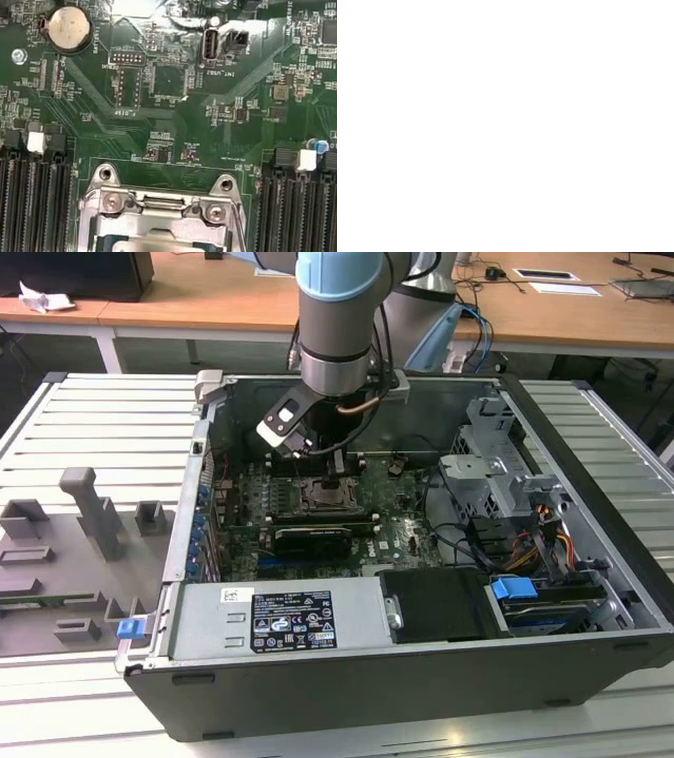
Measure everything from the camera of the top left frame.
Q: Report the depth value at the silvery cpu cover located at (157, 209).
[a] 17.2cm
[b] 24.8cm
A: a
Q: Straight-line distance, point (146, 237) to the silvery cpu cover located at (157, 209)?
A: 1.3cm
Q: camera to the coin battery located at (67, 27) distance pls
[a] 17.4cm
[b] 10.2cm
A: a
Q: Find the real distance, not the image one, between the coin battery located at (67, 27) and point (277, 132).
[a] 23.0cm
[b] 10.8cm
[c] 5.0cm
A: b
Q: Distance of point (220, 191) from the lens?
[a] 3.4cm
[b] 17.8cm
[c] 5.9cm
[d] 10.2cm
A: b
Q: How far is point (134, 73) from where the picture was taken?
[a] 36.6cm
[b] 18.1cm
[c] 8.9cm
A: b
